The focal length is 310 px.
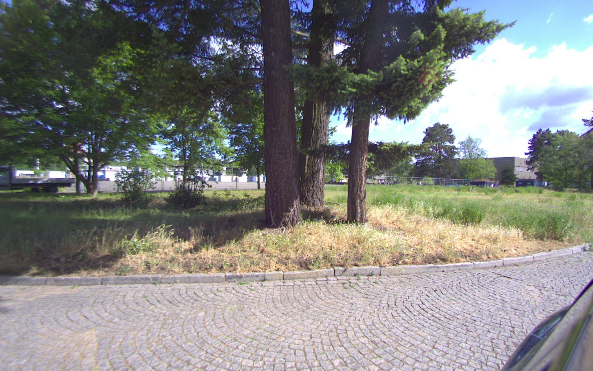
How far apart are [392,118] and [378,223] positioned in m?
2.63

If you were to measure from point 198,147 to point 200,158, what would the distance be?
1855 millimetres

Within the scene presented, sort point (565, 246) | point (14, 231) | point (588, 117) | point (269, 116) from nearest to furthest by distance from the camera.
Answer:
point (269, 116)
point (14, 231)
point (565, 246)
point (588, 117)

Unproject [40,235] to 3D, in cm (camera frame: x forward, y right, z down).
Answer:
(683, -562, 114)

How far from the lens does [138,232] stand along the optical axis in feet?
20.2

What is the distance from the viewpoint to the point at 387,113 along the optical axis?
6406 millimetres

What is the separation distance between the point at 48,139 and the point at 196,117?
16.0m

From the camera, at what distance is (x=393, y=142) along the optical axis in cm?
784

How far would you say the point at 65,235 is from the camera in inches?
249

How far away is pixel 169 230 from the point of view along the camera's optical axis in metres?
6.50

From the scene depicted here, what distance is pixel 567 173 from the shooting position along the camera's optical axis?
164ft

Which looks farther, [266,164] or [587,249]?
[587,249]

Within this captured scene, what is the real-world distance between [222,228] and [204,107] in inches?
95.6

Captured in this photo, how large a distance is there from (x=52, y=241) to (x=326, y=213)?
6010 millimetres

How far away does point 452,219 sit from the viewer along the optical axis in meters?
10.5

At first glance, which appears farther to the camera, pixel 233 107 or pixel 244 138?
pixel 244 138

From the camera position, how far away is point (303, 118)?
391 inches

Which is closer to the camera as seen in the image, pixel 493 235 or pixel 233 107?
pixel 233 107

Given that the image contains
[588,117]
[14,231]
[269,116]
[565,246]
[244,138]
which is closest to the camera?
[269,116]

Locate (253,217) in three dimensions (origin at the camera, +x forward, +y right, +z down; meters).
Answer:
(7.33, -0.93, 0.81)

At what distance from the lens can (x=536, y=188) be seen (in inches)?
1712

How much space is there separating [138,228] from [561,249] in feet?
30.8

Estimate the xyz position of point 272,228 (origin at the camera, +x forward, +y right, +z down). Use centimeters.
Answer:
(657, -43, 95)
